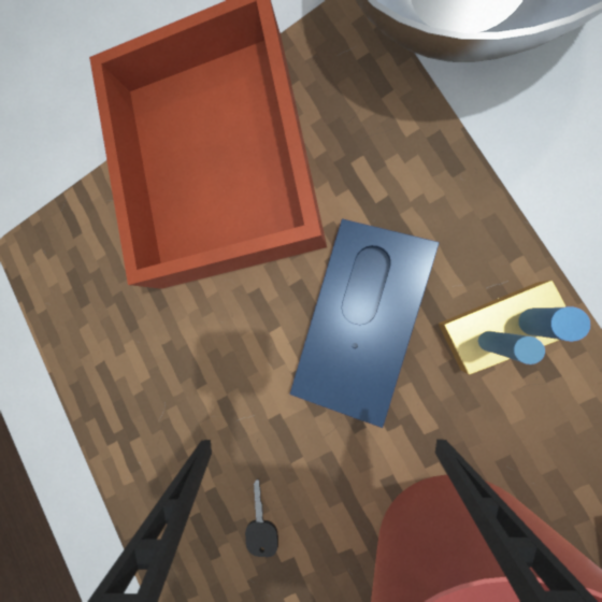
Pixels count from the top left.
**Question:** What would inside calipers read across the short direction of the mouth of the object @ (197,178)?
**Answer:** 12 centimetres

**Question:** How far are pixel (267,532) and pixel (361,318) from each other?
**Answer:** 17 centimetres

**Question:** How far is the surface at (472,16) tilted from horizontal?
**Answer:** 0°

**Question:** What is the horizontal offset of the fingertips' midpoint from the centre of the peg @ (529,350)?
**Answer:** 10 centimetres

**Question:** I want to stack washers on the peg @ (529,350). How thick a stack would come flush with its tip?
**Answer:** 5 centimetres

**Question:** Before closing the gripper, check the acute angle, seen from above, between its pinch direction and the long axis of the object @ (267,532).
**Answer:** 86°

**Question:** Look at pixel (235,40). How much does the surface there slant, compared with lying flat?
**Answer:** 90°

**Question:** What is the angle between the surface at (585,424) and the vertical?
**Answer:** 90°

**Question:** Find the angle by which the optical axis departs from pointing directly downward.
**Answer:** 11°

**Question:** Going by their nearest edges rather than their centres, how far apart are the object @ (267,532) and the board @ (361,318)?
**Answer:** 7 centimetres

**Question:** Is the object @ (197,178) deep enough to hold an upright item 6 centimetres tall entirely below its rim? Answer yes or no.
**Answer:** no

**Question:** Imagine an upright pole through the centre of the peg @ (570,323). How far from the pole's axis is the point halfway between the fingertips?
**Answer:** 13 centimetres

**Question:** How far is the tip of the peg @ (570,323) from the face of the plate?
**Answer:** 3 centimetres

